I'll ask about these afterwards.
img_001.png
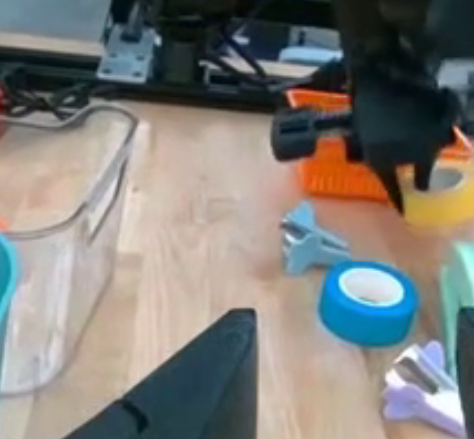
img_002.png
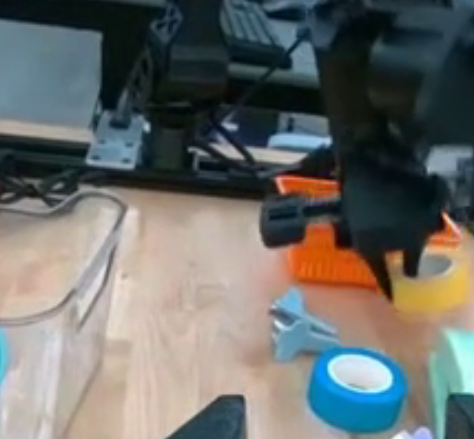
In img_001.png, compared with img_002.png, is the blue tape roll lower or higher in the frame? higher
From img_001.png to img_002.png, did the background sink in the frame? yes
